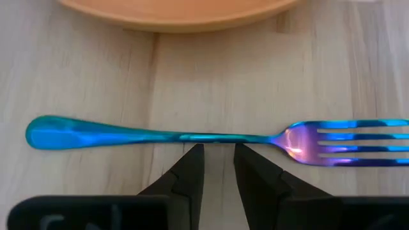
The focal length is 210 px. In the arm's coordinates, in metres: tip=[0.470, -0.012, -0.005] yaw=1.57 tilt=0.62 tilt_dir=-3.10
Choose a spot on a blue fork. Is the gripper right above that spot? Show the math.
Blue fork: pixel (128, 135)
Going straight down, the gripper lands at: (222, 152)
Error right in the picture ≈ -0.048 m
Error up in the picture ≈ 0.007 m
Picture right, in the arm's axes = (cos(yaw), sin(yaw)) = (cos(1.57), sin(1.57)) = (0.001, 1.000)
Picture up, in the arm's axes = (-sin(yaw), cos(yaw)) = (-1.000, 0.001)
Move = error right · picture right + error up · picture up = -0.048 · (0.001, 1.000) + 0.007 · (-1.000, 0.001) = (-0.007, -0.048) m
New position = tip + move = (0.470, -0.012) + (-0.007, -0.048) = (0.463, -0.060) m
Distance to move = √((-0.007)² + (-0.048)²) = 0.049 m
Lined up (within 0.02 m)? 0.049 ≥ 0.02, so no
